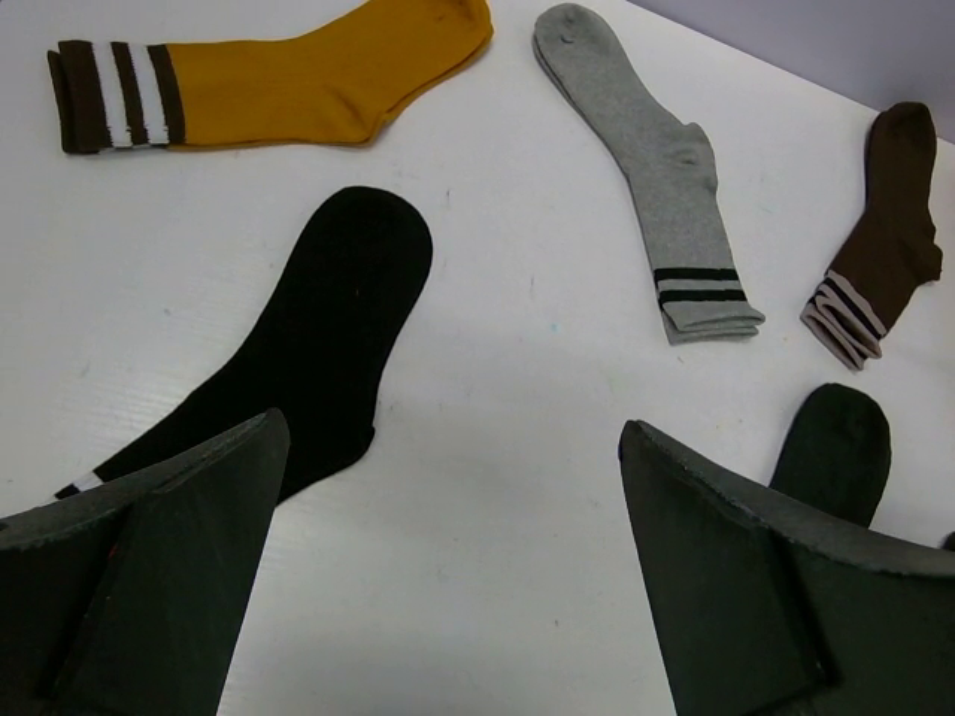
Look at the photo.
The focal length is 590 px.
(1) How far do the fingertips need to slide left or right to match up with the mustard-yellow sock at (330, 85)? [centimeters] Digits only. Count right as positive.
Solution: -9.9
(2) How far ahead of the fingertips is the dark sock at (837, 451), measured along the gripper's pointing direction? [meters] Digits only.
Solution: 0.153
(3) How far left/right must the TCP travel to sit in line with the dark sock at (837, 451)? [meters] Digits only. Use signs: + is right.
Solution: 0.283
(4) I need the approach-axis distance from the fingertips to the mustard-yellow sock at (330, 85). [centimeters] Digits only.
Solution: 32.0
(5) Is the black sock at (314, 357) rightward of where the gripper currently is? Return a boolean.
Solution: False
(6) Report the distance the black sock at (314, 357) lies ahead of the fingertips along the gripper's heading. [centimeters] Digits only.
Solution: 14.1
